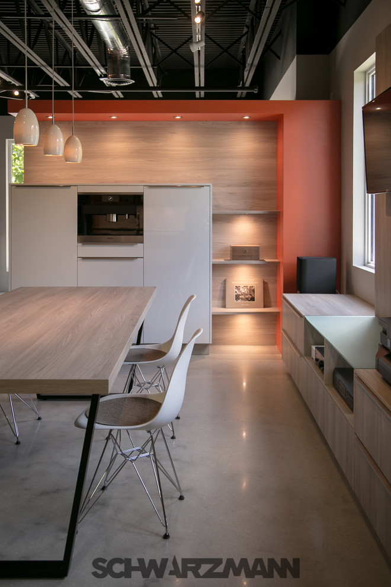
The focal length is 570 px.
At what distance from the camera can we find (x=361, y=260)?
18.3ft

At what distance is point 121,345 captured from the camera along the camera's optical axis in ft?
8.48

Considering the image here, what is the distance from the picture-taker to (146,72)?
6668 mm

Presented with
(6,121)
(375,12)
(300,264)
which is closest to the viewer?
(375,12)

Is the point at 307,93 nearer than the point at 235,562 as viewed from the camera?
No

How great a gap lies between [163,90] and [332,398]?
523 cm

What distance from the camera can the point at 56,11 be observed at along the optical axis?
445 cm

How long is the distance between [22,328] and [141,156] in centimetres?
390

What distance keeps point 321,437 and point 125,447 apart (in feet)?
4.17

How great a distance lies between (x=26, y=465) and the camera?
10.6 feet

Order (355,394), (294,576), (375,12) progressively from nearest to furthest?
1. (294,576)
2. (355,394)
3. (375,12)

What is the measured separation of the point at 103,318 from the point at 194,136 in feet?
12.1

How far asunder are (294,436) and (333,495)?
85 centimetres

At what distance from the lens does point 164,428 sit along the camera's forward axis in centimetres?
388

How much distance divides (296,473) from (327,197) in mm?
3616

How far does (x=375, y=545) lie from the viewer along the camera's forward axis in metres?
2.44

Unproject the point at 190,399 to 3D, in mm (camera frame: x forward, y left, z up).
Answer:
(4551, 40, -845)

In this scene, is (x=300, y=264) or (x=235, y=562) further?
(x=300, y=264)

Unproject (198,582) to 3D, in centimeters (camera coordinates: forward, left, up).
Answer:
(215, -1, -109)

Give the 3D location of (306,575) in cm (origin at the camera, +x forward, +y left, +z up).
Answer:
(221, -43, -109)

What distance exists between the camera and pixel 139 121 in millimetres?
6418

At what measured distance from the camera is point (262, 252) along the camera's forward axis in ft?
21.5

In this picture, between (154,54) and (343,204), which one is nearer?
(343,204)
